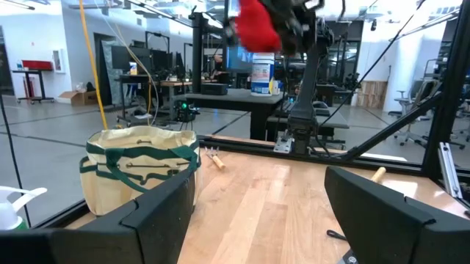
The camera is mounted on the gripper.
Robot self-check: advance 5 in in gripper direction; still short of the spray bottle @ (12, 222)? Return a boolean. false
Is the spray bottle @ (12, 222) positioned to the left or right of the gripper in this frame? left
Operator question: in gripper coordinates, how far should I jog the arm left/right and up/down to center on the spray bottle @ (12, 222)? left: 8.2 in, down: 3.5 in
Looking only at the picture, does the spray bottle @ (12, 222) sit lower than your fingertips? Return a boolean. true
